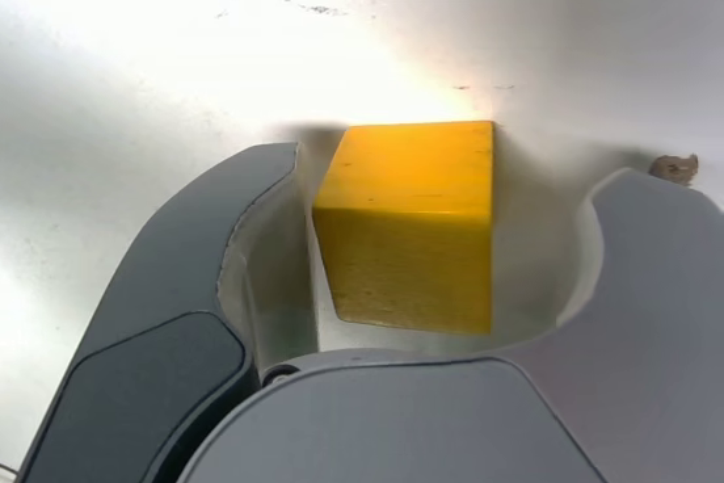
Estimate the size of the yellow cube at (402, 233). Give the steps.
Real size ≈ 5.4 cm
Opposite edges: (402, 326), (403, 124)
Size in the image = √((403 − 402)² + (326 − 124)²) = 202 px
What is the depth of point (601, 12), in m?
0.114
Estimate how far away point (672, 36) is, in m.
0.112
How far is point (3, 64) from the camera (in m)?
0.177
